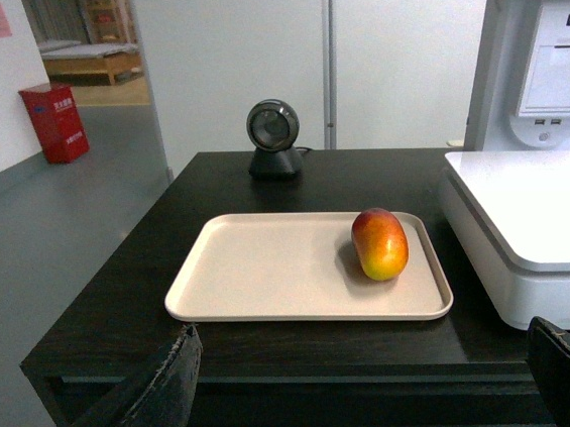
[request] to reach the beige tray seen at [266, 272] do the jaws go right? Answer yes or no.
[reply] no
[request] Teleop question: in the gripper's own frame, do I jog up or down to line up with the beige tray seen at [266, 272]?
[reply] In gripper coordinates, the vertical direction toward the beige tray seen at [266, 272] is down.
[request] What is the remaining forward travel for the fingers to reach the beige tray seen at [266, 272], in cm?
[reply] About 32.5 centimetres.
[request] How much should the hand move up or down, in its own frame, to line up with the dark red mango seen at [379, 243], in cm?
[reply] The up/down offset of the dark red mango seen at [379, 243] from the tool axis, in the gripper's own frame, is 15.9 centimetres down.
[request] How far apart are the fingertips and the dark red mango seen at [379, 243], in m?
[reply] The fingertips are 0.347 metres from the dark red mango seen at [379, 243].
